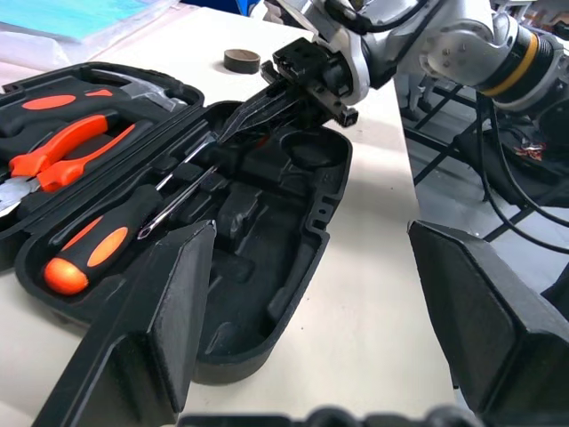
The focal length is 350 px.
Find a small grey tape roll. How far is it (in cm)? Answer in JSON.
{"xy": [240, 61], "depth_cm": 47.2}
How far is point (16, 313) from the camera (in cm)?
18.0
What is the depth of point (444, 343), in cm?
8.0
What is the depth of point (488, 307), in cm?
6.5
